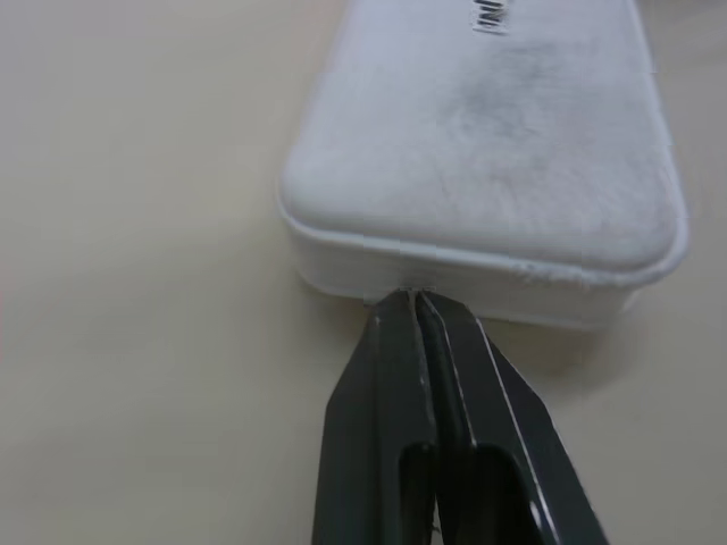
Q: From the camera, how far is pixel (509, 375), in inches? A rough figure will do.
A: roughly 3in
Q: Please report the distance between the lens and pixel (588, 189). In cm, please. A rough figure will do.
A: roughly 9cm
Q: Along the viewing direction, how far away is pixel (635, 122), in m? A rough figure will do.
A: roughly 0.10m
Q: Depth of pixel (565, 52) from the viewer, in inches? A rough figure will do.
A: roughly 4in
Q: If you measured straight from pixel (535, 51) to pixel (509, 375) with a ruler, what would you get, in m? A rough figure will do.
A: roughly 0.09m
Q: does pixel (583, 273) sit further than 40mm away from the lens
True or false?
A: true
